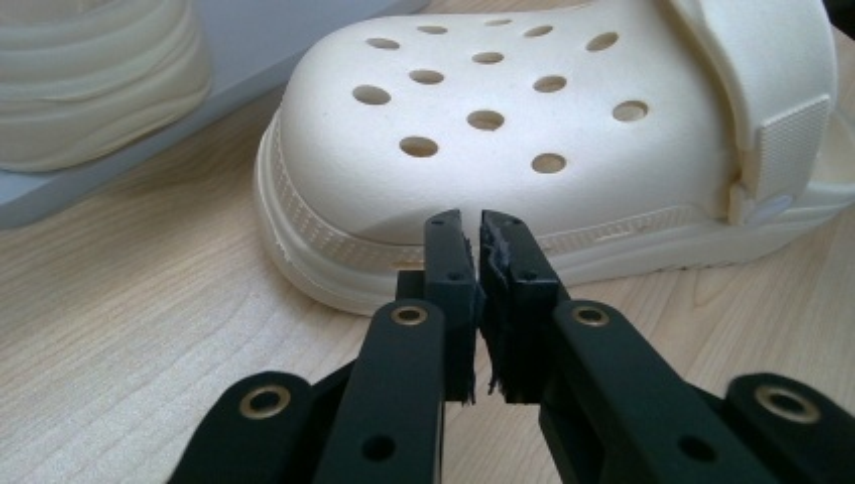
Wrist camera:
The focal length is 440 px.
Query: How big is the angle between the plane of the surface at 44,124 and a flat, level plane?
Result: 86 degrees
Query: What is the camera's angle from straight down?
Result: 31 degrees
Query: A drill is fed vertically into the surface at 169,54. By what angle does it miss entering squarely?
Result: 85 degrees
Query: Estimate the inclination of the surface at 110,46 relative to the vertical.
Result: 16 degrees
